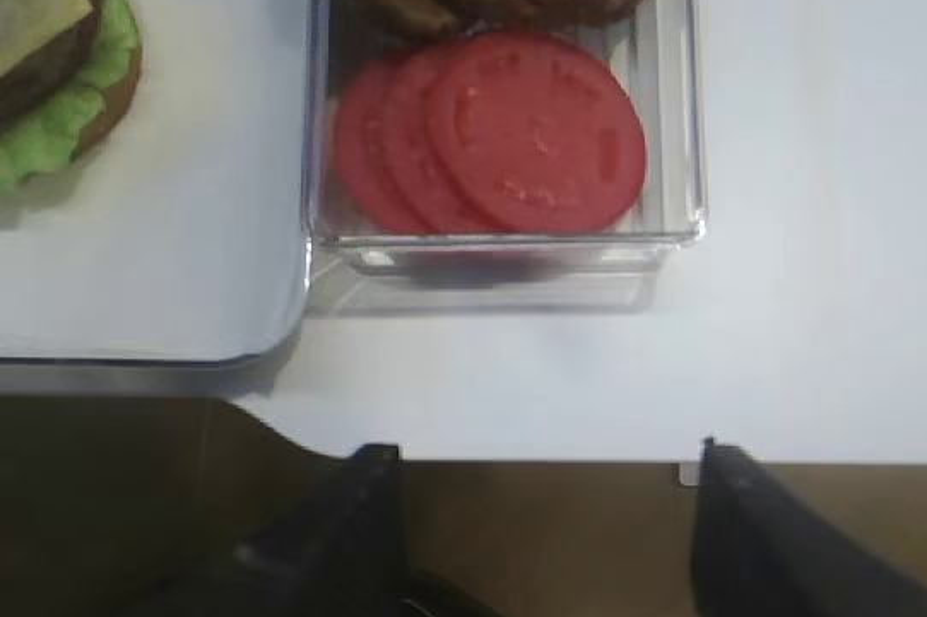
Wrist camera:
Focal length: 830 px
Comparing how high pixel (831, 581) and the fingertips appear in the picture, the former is lower.
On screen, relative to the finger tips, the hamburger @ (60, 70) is higher.
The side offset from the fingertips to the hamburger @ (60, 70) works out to 6.8 in left.
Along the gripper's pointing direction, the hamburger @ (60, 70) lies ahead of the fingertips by 8.2 in.
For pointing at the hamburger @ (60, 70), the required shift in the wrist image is up.
